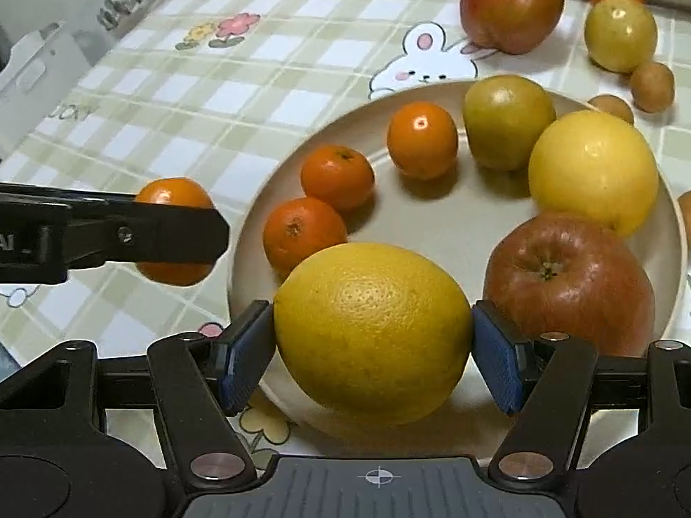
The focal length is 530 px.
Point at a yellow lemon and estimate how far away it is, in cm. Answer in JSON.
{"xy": [371, 321], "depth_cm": 11.9}
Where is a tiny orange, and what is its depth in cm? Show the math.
Pixel: (422, 137)
Opposite edges: (422, 102), (422, 180)
Size in pixels = 180 - 102 = 78 px
Real size ≈ 3.8 cm
Depth = focal length * real size / size in pixels = 530 * 3.8 / 78 = 25.8 cm
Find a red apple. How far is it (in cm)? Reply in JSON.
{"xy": [511, 1], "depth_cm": 29.5}
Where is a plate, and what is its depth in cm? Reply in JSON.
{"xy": [453, 223], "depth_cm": 24.9}
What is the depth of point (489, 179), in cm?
25.9
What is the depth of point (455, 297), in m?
0.131
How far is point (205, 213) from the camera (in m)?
0.165
